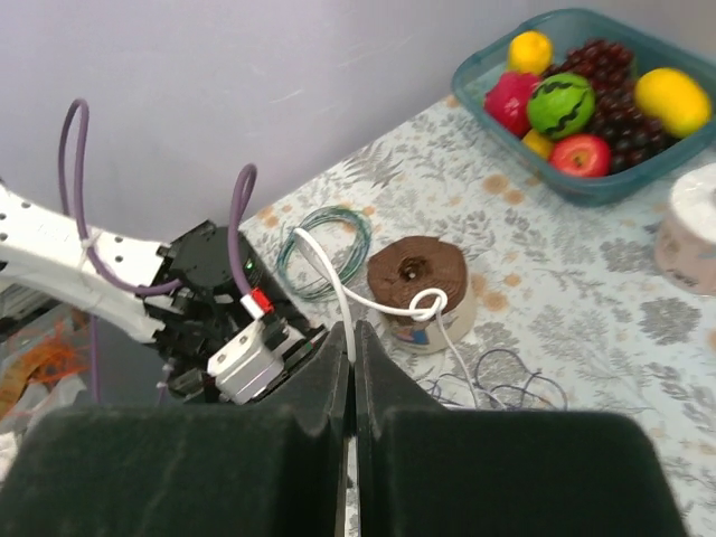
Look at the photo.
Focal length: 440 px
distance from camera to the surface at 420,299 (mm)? 483 mm.
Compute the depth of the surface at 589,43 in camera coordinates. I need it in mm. 652 mm.
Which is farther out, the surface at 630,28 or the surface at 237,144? The surface at 237,144.
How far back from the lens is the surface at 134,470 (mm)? 31 mm.
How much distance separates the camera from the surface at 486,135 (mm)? 744 mm.
